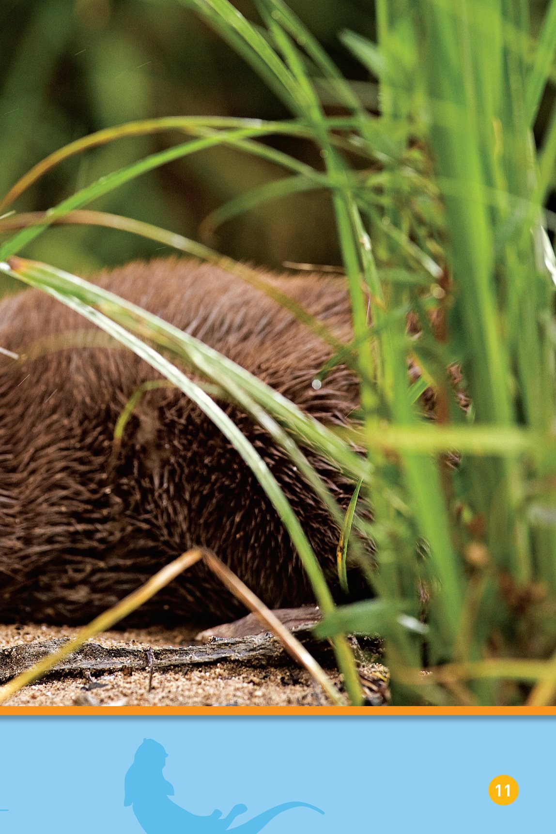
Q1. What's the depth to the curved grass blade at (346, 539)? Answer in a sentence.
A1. In this image, the depth of the curved grass blade at (346, 539) is roughly 82.4 centimeters.

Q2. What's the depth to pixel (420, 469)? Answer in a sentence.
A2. In this image, the depth of pixel (420, 469) is roughly 70.2 centimeters.

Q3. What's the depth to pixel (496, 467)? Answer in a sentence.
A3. In this image, the depth of pixel (496, 467) is roughly 71.8 centimeters.

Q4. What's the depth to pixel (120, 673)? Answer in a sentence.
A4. In this image, the depth of pixel (120, 673) is roughly 92.8 centimeters.

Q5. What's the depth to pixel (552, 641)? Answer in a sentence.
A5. In this image, the depth of pixel (552, 641) is roughly 71.9 centimeters.

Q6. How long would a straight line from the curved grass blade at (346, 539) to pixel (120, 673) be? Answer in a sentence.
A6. The real-world distance between the curved grass blade at (346, 539) and pixel (120, 673) is approximately 22.2 centimeters.

